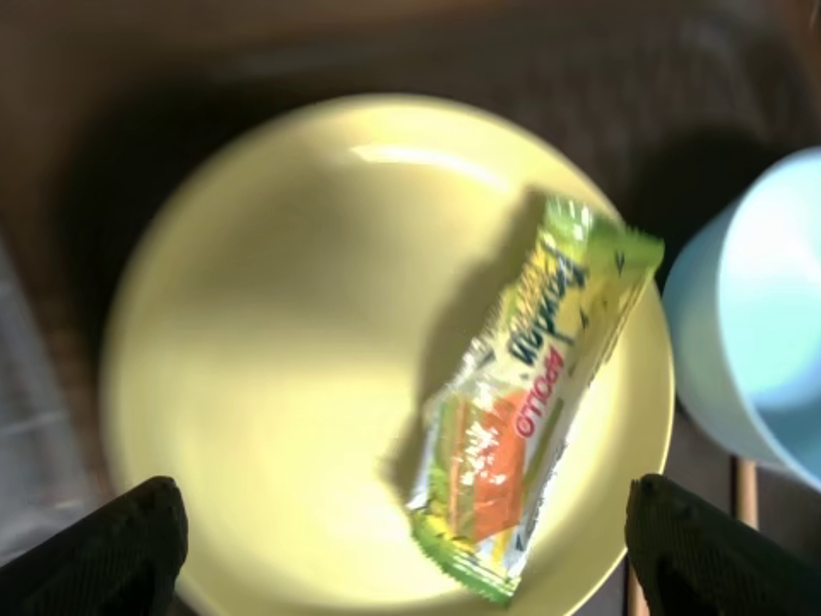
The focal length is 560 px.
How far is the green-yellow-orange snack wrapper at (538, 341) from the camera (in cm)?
19.6
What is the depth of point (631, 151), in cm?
23.1
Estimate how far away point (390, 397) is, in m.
0.198
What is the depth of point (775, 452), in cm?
16.8
